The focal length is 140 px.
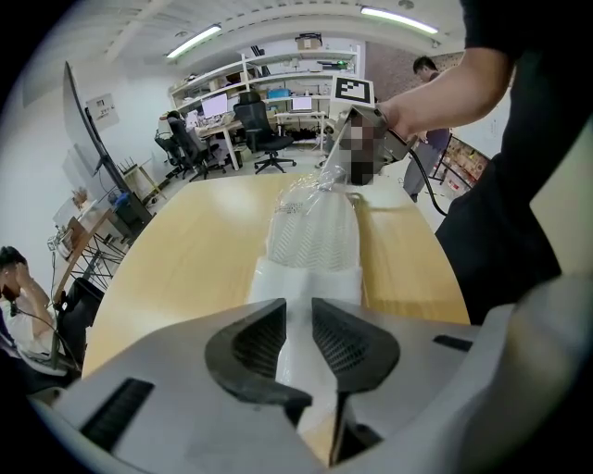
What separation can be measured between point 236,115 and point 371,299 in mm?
2253

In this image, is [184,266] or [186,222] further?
[186,222]

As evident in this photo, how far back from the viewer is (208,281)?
15.8cm

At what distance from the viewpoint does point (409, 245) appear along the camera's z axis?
0.176m

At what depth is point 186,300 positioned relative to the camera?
140mm

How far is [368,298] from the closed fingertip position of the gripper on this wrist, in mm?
77

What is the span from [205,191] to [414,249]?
17.98 inches

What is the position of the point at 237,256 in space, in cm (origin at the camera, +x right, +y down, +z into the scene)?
(-8.4, 3.4, 18.2)

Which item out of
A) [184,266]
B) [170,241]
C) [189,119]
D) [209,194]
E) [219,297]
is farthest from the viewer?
[189,119]

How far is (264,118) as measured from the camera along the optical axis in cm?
163.0

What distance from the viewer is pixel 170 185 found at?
2.145 meters

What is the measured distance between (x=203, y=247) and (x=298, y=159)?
8.115 feet

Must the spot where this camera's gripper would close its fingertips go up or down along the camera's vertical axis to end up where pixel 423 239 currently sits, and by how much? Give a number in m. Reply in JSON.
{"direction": "up", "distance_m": 0.042}

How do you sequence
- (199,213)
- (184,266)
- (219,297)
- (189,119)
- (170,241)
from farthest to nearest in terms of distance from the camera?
(189,119), (199,213), (170,241), (184,266), (219,297)

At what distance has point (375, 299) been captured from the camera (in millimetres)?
135

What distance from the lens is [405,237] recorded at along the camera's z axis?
18.7 centimetres

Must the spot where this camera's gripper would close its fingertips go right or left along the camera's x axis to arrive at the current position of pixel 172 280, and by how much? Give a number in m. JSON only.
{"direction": "left", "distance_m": 0.191}

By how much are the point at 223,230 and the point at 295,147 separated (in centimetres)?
315.7

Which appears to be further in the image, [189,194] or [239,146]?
[239,146]

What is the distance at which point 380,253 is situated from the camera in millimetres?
173

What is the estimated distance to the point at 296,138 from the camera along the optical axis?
8.427ft

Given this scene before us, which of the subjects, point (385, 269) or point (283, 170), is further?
point (283, 170)

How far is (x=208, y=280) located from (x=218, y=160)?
2773mm

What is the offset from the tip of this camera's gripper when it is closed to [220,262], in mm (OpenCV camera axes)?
(-117, -11, 67)

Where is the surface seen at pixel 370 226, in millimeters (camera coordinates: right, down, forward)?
(113, -9, 206)

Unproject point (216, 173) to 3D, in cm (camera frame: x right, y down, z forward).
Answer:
(-147.3, -105.3, 219.1)

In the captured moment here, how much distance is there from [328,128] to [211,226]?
0.277 metres
